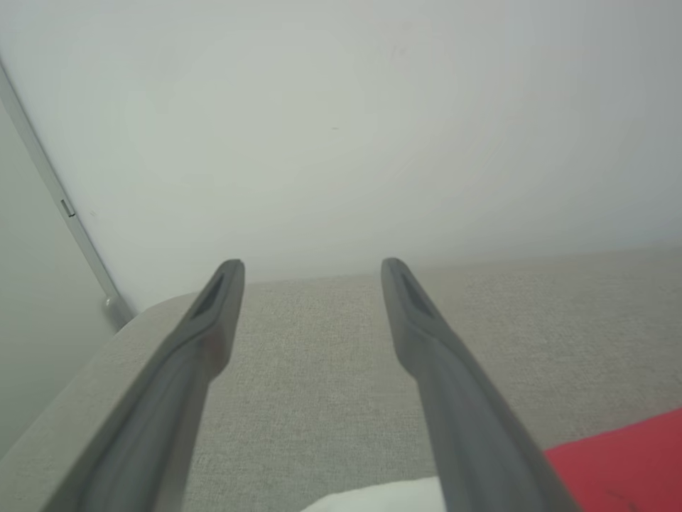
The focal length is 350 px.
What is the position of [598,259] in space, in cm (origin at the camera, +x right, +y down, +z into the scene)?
(29.0, 0.4, 39.8)

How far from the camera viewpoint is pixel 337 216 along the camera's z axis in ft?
2.032

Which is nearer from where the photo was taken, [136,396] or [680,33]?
[136,396]

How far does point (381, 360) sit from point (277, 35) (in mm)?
471

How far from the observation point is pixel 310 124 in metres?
0.549

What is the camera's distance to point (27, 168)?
0.577 meters

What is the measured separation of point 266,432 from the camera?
0.857 ft

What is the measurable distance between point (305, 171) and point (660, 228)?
1.940 ft

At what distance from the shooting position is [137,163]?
611 millimetres

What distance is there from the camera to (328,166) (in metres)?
0.578

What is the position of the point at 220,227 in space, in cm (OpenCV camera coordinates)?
(-23.1, -5.5, 65.6)

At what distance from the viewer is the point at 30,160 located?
1.918 feet

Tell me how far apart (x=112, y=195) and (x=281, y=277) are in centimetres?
36.5

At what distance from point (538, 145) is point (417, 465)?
49.5cm

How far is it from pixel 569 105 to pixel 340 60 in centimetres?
33.7

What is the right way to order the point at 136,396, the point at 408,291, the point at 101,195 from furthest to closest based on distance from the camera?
the point at 101,195
the point at 408,291
the point at 136,396

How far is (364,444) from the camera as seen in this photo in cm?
24.1

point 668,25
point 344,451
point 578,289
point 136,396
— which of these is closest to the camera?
point 136,396

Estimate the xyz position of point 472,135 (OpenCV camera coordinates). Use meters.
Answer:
(0.199, -0.184, 0.531)

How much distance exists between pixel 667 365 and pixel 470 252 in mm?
380

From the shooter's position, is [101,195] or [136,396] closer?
[136,396]

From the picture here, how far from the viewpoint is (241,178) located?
604mm

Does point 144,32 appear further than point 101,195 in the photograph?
No
